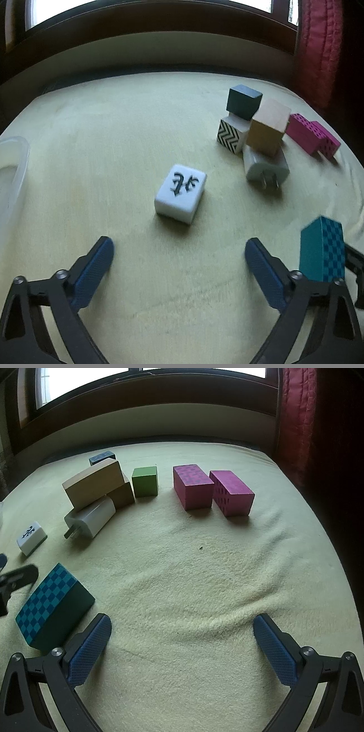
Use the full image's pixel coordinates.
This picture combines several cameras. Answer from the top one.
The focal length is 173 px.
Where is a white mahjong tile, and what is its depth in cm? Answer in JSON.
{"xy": [181, 193], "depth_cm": 11.4}
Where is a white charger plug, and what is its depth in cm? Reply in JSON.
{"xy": [265, 165], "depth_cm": 12.8}
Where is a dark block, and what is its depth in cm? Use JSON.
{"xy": [244, 102], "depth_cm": 14.8}
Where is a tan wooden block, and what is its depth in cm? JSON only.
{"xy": [269, 127], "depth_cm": 11.1}
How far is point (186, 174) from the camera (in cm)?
12.3
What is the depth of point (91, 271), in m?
0.08
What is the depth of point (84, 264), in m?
0.08
